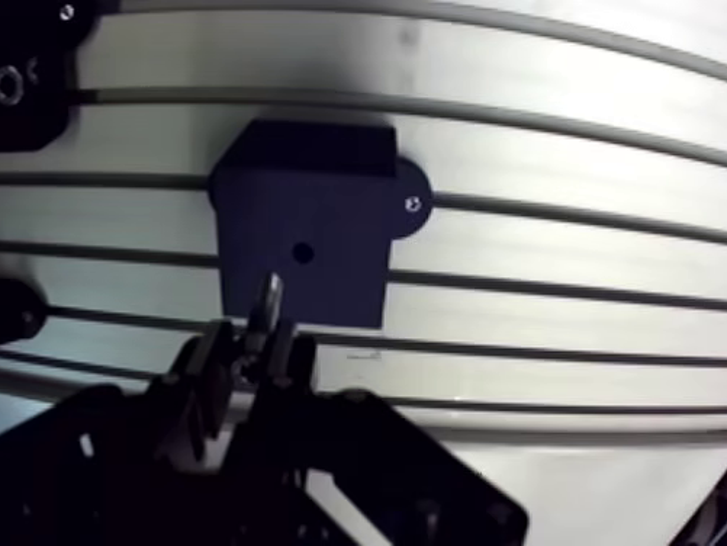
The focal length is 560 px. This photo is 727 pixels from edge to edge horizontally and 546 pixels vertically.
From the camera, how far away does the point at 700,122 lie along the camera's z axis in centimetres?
26.2

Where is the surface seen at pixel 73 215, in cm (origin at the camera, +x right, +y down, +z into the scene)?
(-17.8, -3.6, 30.7)

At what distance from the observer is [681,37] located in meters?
0.24

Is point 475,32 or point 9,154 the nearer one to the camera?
point 475,32

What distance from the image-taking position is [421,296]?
329 mm

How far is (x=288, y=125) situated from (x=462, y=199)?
103mm

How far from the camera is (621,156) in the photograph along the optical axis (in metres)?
0.28

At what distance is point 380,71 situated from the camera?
26.1 cm

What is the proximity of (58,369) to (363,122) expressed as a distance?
29.5 cm

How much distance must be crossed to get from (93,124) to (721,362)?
1.502 ft

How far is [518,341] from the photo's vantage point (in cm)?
34.5

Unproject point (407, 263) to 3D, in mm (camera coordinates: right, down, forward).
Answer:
(25, -5, 318)

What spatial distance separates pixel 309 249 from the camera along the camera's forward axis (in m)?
0.24

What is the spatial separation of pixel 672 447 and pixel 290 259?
35.0cm

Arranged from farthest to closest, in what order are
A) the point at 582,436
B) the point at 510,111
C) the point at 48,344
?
the point at 582,436, the point at 48,344, the point at 510,111

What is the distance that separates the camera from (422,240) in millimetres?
310

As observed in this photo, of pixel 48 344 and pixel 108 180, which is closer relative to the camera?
pixel 108 180

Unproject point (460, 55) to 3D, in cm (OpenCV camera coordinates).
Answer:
(4.8, -10.6, 25.5)

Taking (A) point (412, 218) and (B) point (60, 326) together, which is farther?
(B) point (60, 326)

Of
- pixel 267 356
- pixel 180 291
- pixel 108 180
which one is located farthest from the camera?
pixel 180 291

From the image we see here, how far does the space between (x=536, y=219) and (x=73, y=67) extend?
0.889ft

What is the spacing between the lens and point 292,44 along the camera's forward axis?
255 millimetres

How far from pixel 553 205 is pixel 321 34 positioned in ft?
0.52
